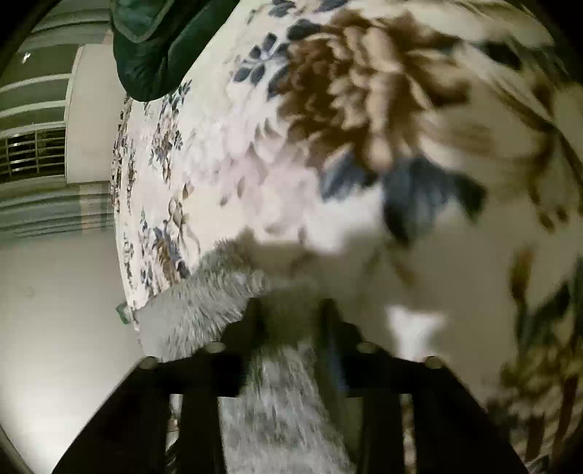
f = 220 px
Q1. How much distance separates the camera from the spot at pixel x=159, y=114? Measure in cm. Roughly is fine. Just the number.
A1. 44

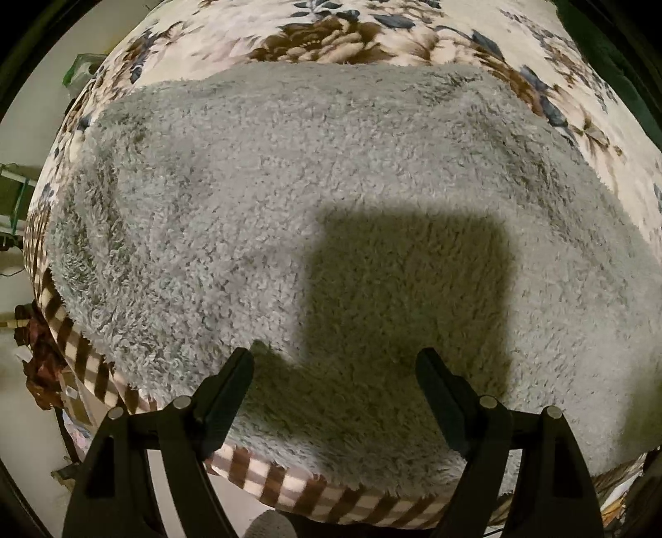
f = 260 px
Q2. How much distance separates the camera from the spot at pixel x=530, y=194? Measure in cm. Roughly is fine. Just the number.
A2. 12

